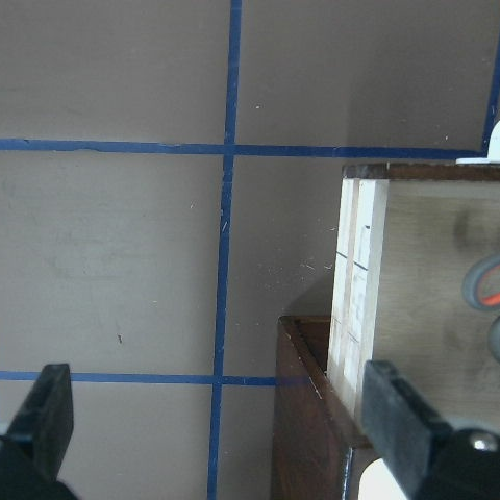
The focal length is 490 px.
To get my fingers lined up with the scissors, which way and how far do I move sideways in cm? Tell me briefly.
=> Just about 20.1 cm to the right.
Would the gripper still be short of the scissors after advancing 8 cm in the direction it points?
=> Yep.
